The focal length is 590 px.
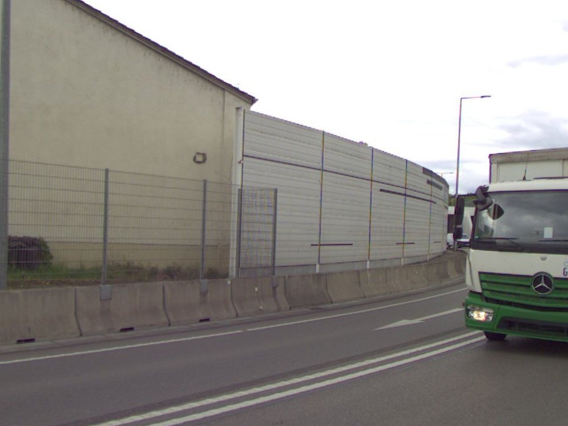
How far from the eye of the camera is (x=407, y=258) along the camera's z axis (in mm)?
26126

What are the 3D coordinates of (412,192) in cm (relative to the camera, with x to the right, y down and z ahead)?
(542, -79, 2629)

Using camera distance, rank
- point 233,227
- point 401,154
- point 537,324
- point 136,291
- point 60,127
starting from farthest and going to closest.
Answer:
1. point 401,154
2. point 60,127
3. point 233,227
4. point 136,291
5. point 537,324

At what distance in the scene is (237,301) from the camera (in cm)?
1327

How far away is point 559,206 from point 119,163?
11.4 m

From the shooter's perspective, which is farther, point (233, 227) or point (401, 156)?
point (401, 156)

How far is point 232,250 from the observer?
50.4 feet

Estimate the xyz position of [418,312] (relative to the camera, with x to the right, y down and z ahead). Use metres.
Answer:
(3.04, 2.21, 13.95)

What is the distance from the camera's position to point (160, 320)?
11.3 m

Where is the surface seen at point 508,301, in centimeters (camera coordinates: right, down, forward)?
(330, 128, 920)

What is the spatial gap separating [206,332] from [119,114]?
8.57m

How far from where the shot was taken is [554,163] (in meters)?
10.5

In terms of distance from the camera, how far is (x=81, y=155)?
16.5 metres

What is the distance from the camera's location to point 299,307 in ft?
48.7

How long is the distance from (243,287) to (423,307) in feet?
15.5

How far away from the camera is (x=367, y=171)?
21.6 m

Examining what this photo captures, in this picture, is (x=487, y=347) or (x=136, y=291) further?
(x=136, y=291)

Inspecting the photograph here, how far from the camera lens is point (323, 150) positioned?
18.7 m

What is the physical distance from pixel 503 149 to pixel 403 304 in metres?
5.91

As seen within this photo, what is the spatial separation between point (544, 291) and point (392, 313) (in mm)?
5284

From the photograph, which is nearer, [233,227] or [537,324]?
[537,324]

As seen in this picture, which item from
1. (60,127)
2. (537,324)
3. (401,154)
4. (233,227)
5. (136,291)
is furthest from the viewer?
(401,154)

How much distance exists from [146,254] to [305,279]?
4.77 metres
